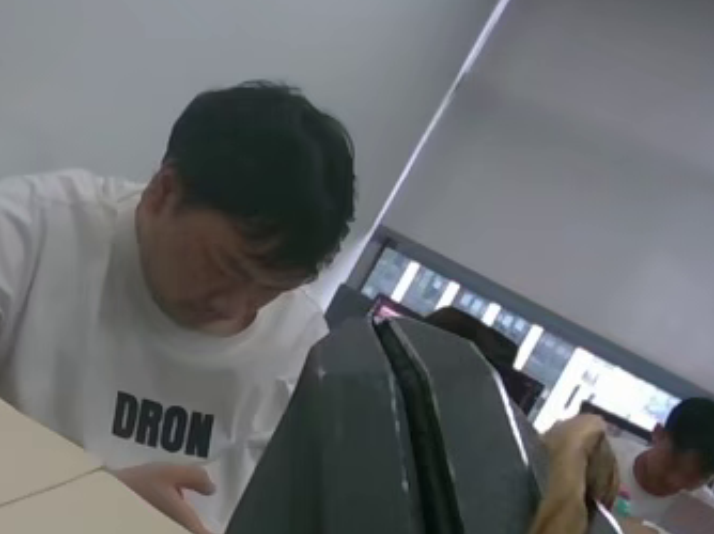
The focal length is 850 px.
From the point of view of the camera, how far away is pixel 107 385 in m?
0.931

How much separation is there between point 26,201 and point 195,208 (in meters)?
0.230

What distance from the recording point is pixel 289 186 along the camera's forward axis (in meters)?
0.775

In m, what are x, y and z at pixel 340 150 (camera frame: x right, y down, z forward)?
(-0.017, -0.110, 0.808)

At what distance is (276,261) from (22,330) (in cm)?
31.6

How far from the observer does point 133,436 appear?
3.100ft

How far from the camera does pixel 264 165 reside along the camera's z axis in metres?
0.773

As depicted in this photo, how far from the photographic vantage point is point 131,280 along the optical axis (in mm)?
917

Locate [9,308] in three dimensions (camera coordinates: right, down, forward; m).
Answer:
(-0.367, 0.045, 0.863)

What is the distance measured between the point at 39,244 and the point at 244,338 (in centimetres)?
24.9

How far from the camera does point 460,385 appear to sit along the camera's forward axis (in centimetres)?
7.6

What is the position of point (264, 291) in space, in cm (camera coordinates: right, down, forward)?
(-9.2, 2.5, 82.1)

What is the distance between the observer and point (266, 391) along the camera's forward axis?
38.45 inches

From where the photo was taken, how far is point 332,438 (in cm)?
6.8

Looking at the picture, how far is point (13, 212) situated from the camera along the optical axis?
2.854ft
